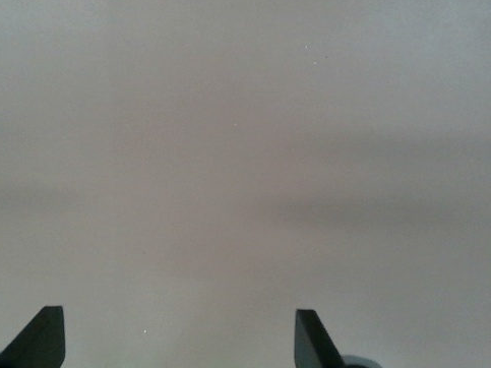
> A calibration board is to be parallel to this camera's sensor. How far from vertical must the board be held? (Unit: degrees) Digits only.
69
